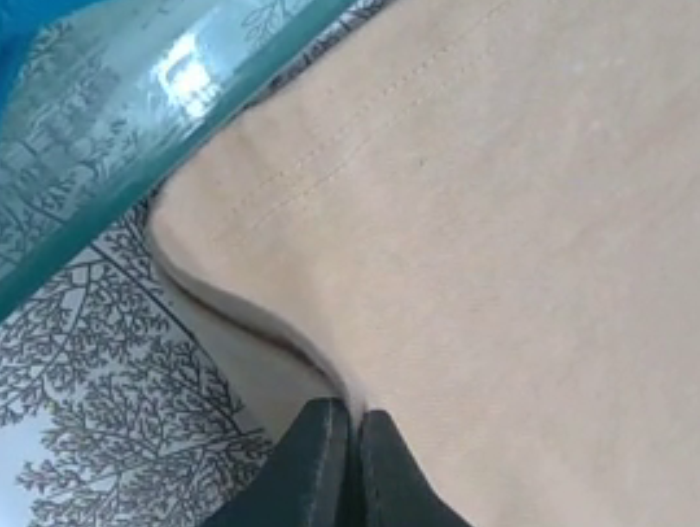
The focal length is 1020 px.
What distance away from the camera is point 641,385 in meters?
0.282

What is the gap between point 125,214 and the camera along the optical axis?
19.0 cm

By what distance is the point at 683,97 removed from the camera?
0.812ft

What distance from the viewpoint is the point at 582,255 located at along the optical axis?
0.250m

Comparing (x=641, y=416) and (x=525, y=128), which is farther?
(x=641, y=416)

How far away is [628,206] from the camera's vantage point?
0.252 m

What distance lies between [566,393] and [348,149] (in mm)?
101

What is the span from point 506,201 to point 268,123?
0.211ft

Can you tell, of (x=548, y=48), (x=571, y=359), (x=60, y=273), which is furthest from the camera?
(x=571, y=359)

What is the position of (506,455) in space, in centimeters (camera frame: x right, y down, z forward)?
(4.1, 5.0, 26.3)

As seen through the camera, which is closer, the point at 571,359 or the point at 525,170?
the point at 525,170

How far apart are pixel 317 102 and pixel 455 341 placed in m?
0.071

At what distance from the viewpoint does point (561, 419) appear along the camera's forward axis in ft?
0.880

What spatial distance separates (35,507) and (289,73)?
10.2cm

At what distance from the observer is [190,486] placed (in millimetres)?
226

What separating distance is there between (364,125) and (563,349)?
0.293 feet

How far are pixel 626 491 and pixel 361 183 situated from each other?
0.144 metres

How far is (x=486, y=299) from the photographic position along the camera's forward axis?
0.239 m

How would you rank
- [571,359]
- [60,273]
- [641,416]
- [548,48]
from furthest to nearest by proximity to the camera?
[641,416], [571,359], [548,48], [60,273]

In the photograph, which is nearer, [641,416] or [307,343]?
[307,343]

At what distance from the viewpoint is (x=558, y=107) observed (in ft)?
0.752

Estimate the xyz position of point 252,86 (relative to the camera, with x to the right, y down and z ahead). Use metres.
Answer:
(-0.018, -0.032, 0.190)

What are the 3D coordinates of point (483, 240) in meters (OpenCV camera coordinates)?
(0.030, -0.005, 0.232)
